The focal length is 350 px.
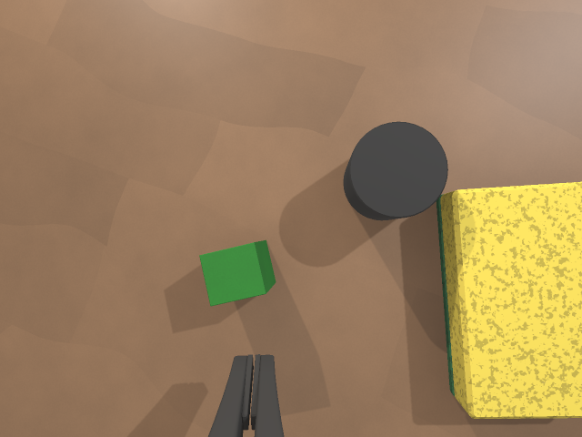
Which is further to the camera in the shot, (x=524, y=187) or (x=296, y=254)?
(x=296, y=254)

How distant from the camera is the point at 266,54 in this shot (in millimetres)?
207

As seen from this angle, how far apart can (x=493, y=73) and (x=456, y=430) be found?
199 millimetres

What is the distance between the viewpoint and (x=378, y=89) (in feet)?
0.657

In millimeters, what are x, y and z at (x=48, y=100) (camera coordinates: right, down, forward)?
(-152, -74, 218)

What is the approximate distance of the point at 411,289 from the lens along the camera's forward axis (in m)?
0.195

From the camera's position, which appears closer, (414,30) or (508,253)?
(508,253)

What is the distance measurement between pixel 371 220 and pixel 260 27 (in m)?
0.132

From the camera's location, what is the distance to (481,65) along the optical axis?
0.196m

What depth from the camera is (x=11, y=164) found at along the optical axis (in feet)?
0.718

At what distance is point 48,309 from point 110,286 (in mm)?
43

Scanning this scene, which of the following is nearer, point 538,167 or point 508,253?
point 508,253

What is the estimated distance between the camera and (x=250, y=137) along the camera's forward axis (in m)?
0.206

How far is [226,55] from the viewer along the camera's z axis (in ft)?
0.685

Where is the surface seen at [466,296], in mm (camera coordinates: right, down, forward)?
(85, 37, 167)

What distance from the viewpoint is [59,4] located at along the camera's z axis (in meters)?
0.220

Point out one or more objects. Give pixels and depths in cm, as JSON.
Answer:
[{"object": "sponge", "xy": [513, 299], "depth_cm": 16.5}, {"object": "cylinder", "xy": [396, 172], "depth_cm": 15.6}, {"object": "block", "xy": [237, 272], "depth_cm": 16.6}]

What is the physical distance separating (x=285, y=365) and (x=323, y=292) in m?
0.047
